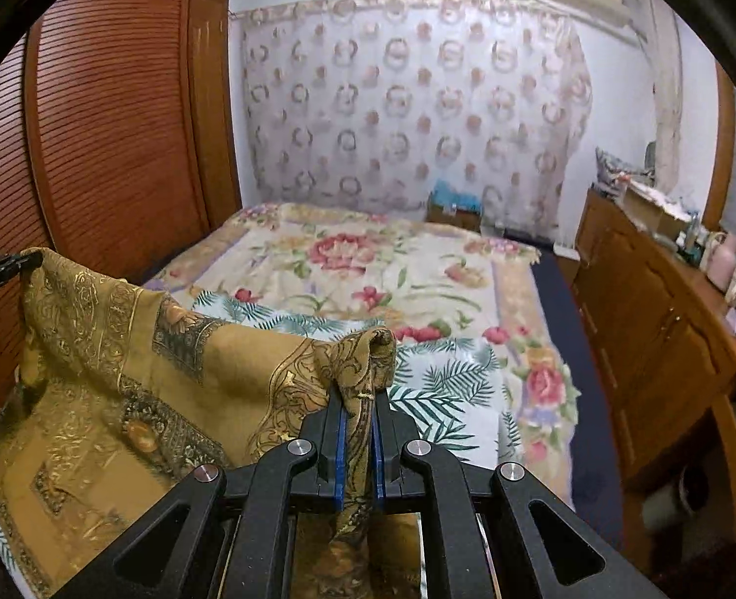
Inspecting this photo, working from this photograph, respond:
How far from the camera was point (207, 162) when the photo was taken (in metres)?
1.125

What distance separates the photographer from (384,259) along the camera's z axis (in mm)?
1039

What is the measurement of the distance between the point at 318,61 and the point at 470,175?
1.173 metres

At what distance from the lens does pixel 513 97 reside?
134.6cm

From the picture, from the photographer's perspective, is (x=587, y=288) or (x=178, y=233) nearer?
(x=178, y=233)

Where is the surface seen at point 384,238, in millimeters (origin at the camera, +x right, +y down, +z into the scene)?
(62, -231, 1171)

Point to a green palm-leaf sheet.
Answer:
(439, 385)

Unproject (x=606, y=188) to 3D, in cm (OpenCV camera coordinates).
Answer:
(136.5, -65.7, 130.2)

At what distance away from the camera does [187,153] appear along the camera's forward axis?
3.228 ft

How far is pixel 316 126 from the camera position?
1.734m

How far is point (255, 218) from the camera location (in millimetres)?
1265

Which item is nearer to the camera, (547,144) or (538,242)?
(547,144)

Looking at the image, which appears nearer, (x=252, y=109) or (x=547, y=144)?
(x=547, y=144)

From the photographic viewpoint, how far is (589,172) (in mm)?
1446

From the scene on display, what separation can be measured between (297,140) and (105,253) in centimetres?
145.2

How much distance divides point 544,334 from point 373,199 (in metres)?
1.446

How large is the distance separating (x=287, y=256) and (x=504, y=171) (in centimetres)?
136.6

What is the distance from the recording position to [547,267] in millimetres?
1071
